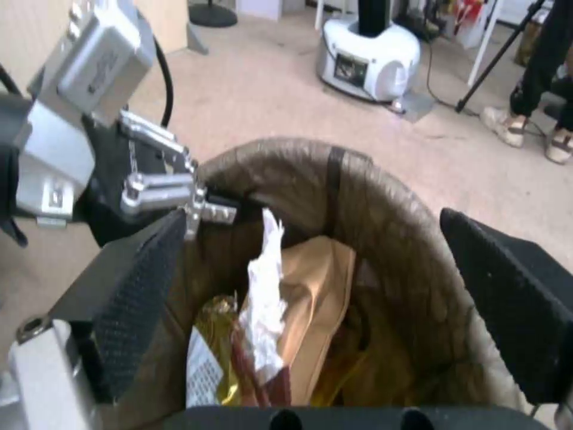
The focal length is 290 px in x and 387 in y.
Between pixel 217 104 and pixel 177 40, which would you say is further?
pixel 177 40

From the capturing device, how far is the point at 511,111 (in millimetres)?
1461

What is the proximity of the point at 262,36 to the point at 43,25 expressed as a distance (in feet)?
3.982

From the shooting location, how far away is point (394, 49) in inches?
56.21

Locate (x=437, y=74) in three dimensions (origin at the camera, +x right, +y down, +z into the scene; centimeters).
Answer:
(97.9, -67.5, 191.1)

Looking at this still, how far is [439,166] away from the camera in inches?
48.54

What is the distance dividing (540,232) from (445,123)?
2.030 feet

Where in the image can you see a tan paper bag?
(319, 292)

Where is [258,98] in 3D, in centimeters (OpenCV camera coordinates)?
(-14.9, -41.5, 141.9)

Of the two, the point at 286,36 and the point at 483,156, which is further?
the point at 286,36

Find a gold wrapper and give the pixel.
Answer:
(215, 323)

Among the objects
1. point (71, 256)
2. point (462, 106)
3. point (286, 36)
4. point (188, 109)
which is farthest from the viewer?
point (286, 36)

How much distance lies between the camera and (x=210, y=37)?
6.088ft

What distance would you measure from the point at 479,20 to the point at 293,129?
6.371 ft

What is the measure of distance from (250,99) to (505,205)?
1129 mm

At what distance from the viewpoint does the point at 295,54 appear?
6.066 feet

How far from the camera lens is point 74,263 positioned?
73.9 cm

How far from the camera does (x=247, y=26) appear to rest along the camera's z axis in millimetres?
2082

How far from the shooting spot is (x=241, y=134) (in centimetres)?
119.8
